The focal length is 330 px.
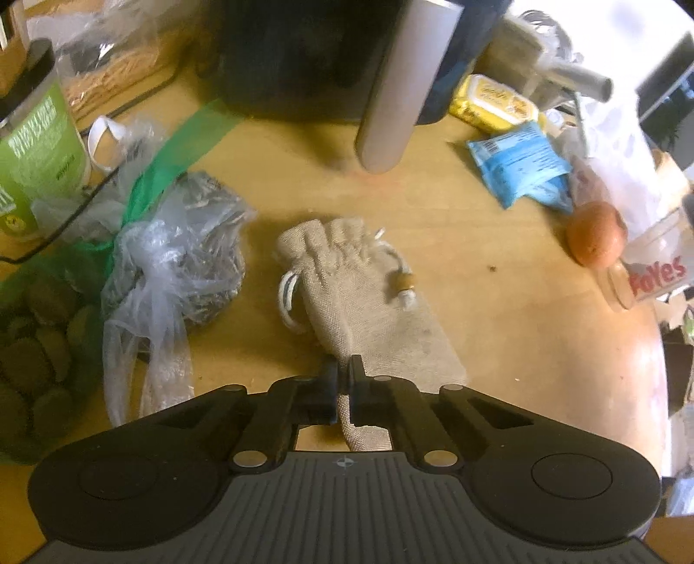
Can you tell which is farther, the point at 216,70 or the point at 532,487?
the point at 216,70

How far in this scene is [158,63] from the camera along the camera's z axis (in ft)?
0.710

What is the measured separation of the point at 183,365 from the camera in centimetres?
14.6

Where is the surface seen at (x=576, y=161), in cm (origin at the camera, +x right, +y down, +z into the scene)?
(28.9, -15.7, 30.1)

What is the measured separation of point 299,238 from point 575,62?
38.8 cm

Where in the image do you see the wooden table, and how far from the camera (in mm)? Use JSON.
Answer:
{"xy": [499, 330], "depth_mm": 219}

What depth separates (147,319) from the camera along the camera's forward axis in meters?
0.136

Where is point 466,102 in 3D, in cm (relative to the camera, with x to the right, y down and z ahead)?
(13.7, -20.8, 29.8)

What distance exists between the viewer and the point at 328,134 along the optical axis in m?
0.243

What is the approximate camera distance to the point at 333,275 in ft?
0.545

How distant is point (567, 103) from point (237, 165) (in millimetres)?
395

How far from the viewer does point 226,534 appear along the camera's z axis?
1.50 inches

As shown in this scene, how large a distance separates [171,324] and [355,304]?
0.094 meters

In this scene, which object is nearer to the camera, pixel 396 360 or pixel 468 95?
pixel 396 360

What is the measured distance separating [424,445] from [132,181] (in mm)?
193

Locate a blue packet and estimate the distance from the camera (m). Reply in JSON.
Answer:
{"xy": [521, 169], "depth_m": 0.265}

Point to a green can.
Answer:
(35,161)

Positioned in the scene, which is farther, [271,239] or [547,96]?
[547,96]

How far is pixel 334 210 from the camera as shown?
0.709 feet

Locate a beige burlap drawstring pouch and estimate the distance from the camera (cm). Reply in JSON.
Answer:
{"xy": [369, 295], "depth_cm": 16.4}

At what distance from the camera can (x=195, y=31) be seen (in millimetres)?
233
